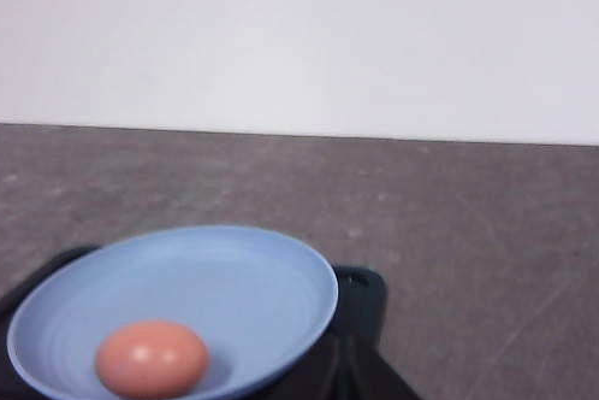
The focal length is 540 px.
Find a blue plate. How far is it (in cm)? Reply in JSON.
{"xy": [254, 292], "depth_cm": 39.5}
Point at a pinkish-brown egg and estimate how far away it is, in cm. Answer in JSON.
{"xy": [153, 359], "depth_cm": 28.4}
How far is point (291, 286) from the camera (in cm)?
39.2
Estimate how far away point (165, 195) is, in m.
0.573
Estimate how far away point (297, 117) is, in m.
0.753
